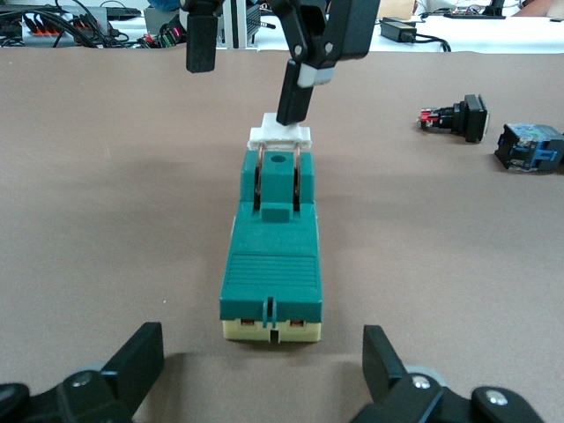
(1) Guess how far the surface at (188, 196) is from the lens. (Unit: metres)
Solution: 0.251
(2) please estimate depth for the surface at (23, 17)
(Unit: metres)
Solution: 0.685
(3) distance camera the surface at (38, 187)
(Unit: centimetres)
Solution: 25.8
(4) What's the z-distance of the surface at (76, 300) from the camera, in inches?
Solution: 6.8
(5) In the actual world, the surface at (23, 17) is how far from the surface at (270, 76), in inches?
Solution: 22.2
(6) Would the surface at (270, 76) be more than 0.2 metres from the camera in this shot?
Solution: Yes
